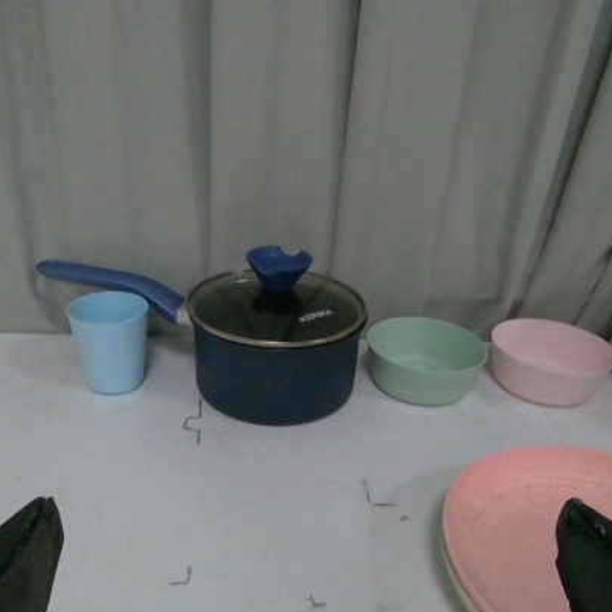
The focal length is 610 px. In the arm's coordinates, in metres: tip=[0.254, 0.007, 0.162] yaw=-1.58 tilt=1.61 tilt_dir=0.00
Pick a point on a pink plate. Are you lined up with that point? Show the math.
Pink plate: at (504, 504)
Where the gripper would land if it went straight down: below the image
Error right in the image: about 0.198 m
Error up in the image: about 0.280 m
Image right, in the arm's axes = (cos(yaw), sin(yaw)) = (cos(-1.58), sin(-1.58)) = (-0.009, -1.000)
Image up, in the arm's axes = (-sin(yaw), cos(yaw)) = (1.000, -0.009)
Move = error right * image right + error up * image up = 0.198 * (-0.009, -1.000) + 0.280 * (1.000, -0.009) = (0.278, -0.201) m
Target = tip + move = (0.254, 0.007) + (0.278, -0.201) = (0.532, -0.194) m
Length of the move = sqrt(0.278^2 + (-0.201)^2) = 0.343 m
Lined up (within 0.02 m)? 0.343 >= 0.02, so no
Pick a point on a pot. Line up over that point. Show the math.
Pot: at (277, 327)
Where the gripper would land if it went straight down: below the image
Error right in the image: about 0.028 m
Error up in the image: about 0.408 m
Image right, in the arm's axes = (cos(yaw), sin(yaw)) = (cos(-1.58), sin(-1.58)) = (-0.009, -1.000)
Image up, in the arm's axes = (-sin(yaw), cos(yaw)) = (1.000, -0.009)
Move = error right * image right + error up * image up = 0.028 * (-0.009, -1.000) + 0.408 * (1.000, -0.009) = (0.408, -0.032) m
Target = tip + move = (0.254, 0.007) + (0.408, -0.032) = (0.662, -0.025) m
Length of the move = sqrt(0.408^2 + (-0.032)^2) = 0.409 m
Lined up to begin with (within 0.02 m)? 0.409 >= 0.02, so no
